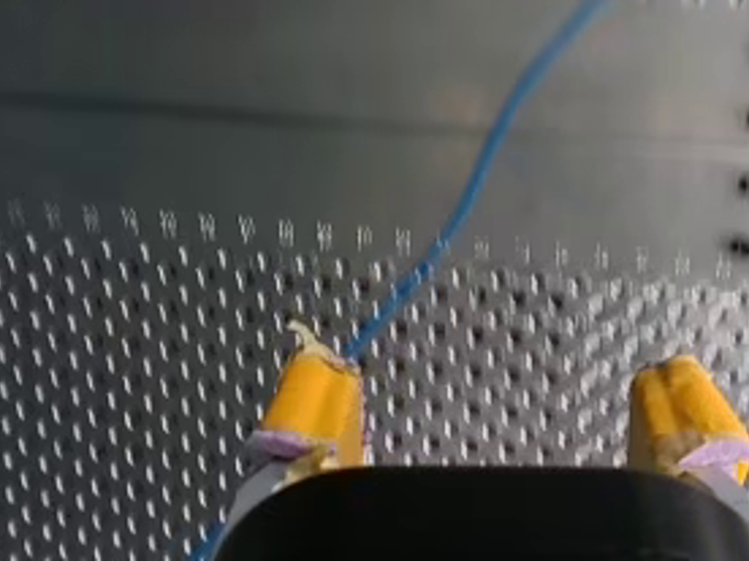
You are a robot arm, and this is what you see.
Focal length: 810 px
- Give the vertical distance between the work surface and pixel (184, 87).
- 0.0 centimeters
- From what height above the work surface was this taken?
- 39.9 centimeters
